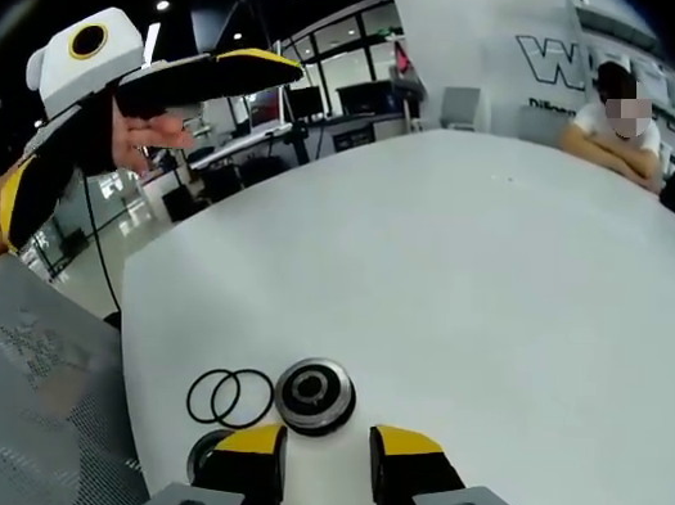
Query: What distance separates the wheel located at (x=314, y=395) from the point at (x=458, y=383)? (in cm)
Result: 8.3 centimetres.
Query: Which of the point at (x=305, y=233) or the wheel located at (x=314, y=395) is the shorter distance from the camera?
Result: The wheel located at (x=314, y=395).
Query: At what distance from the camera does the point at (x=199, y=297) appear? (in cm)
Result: 25.4 centimetres.
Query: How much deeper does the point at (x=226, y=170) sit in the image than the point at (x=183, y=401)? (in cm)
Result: 290.2 centimetres.
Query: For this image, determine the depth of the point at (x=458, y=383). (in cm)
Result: 13.2 centimetres.
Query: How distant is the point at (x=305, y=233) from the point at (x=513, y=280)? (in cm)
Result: 23.4 centimetres.
